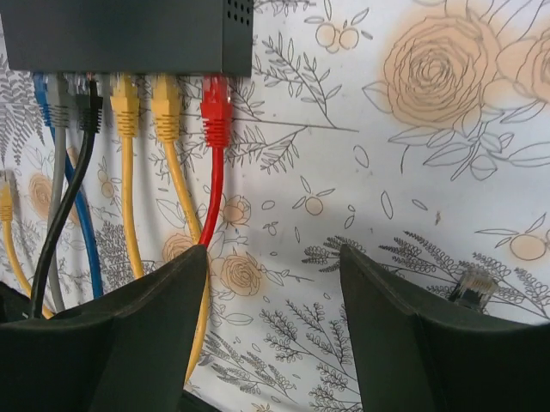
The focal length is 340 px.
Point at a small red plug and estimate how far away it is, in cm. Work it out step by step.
Position in the image: (216, 109)
Opposite edges: (201, 111), (231, 111)
Apparent span = 231 − 201 = 30 px
Actual span ≈ 1.4 cm
Distance = focal length × actual span ÷ apparent span = 340 × 1.4 ÷ 30 = 15.9 cm
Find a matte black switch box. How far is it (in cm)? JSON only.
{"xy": [100, 36], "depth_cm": 16.7}
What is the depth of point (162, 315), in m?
0.09
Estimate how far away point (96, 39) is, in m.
0.17
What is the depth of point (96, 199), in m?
0.24
